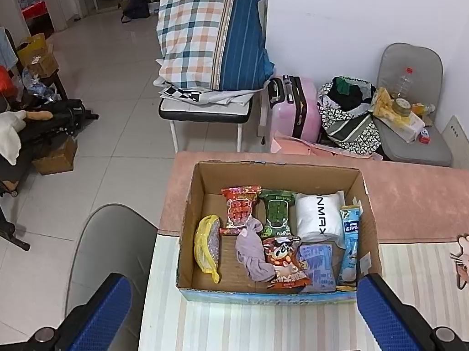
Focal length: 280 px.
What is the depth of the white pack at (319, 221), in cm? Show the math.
True size ≈ 9.3 cm
Opposite edges: (319, 195), (319, 242)
Size in pixels = 242 - 195 = 47 px
Depth = focal length * true size / size in pixels = 280 * 9.3 / 47 = 55.4 cm
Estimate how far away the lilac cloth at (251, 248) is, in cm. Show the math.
True size ≈ 11.1 cm
Opposite edges: (244, 224), (262, 282)
Size in pixels = sqrt((262 - 244)^2 + (282 - 224)^2) = 61 px
Depth = focal length * true size / size in pixels = 280 * 11.1 / 61 = 51.0 cm
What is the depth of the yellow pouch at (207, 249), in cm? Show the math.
True size ≈ 11.5 cm
Opposite edges: (207, 215), (207, 274)
Size in pixels = 274 - 215 = 59 px
Depth = focal length * true size / size in pixels = 280 * 11.5 / 59 = 54.6 cm
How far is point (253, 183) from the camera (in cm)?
58.8
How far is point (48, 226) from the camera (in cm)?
136.0
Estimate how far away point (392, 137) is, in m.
1.16
